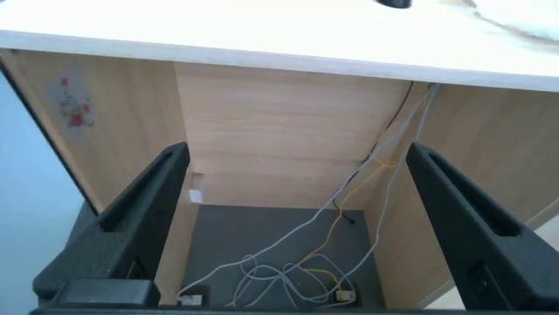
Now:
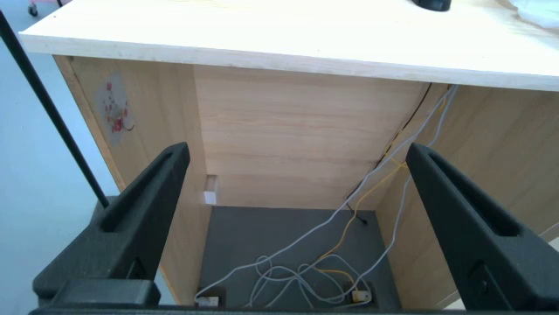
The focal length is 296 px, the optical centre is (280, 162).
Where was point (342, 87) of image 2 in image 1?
[324, 86]
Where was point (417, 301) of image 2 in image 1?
[400, 300]
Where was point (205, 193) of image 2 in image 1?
[190, 192]
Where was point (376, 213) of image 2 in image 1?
[364, 213]
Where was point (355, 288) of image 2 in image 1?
[339, 287]
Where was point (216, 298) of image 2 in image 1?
[199, 297]
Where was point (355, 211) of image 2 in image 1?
[340, 210]
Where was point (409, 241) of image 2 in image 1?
[393, 240]
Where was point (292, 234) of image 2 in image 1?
[278, 233]
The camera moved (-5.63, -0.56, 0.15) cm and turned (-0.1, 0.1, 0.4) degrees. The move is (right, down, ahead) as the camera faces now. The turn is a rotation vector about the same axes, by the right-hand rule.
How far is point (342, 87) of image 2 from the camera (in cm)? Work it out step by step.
In image 1: (324, 86)
Lens distortion: small
Without the rotation = (324, 86) rotated by (0.1, -0.1, -0.4) degrees = (323, 85)
Disparity in x = 323 − 342 = -19 px
Pixels from centre = 323 − 280 = 43 px
Depth = (focal length × move right − pixels from centre × move ahead) ÷ disparity = (296 × (-5.63) − 43 × 0.15) ÷ (-19) = (-1666.48 − 6.45) ÷ (-19) = -1672.93 ÷ (-19) = 88.0 cm
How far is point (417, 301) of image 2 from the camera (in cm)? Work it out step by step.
In image 1: (400, 300)
Lens distortion: small
Without the rotation = (400, 300) rotated by (0.1, -0.1, -0.4) degrees = (400, 298)
Disparity in x = 400 − 417 = -17 px
Pixels from centre = 400 − 280 = 120 px
Depth = (focal length × move right − pixels from centre × move ahead) ÷ disparity = (296 × (-5.63) − 120 × 0.15) ÷ (-17) = (-1666.48 − 18) ÷ (-17) = -1684.48 ÷ (-17) = 99.1 cm
